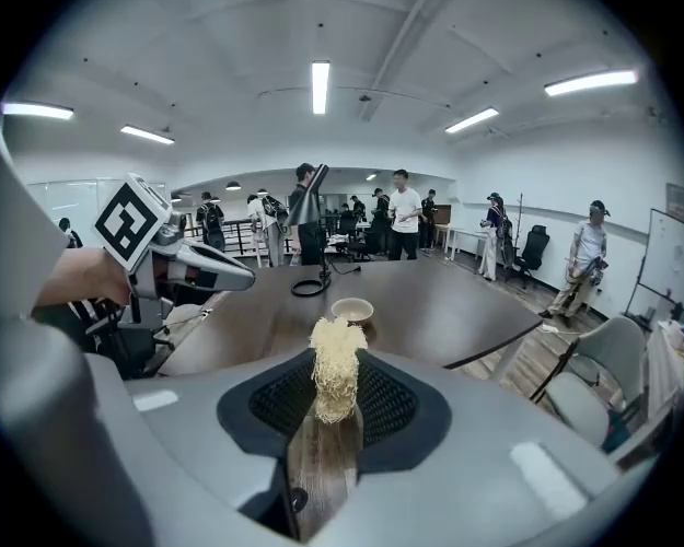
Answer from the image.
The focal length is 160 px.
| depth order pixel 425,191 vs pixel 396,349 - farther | pixel 425,191 |
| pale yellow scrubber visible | yes |
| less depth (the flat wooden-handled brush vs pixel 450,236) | flat wooden-handled brush not visible |
